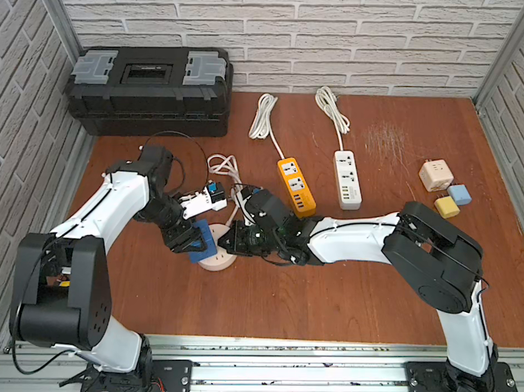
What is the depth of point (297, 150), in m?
1.110
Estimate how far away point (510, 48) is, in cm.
109.5
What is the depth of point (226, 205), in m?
0.818
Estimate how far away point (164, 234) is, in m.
0.782
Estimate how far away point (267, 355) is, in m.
0.814
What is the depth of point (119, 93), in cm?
100.9
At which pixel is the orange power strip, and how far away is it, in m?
(301, 195), 0.981 m
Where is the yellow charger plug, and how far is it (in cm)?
(446, 207), 97.6 cm
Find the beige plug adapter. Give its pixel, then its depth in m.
(436, 175), 0.997 m
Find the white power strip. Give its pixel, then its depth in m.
(351, 197), 0.981 m
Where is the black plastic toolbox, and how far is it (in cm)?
(164, 92), 100.6 cm
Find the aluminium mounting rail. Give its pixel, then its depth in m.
(263, 390), 0.761 m
